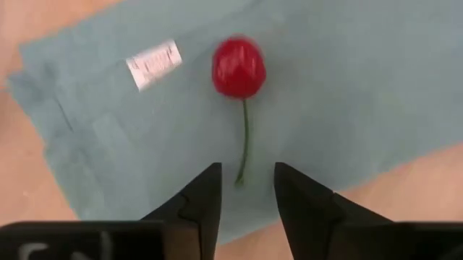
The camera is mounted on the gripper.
### For an observer opposite the camera and looking at it, does the white label at x=150, y=65 appear to the left of the thin green stem at x=240, y=178?
Options: yes | no
no

### Held up as a printed transparency and seen from its printed side, which side of the white label at x=150, y=65 would the thin green stem at x=240, y=178 be on, right or left?
Options: left | right
right

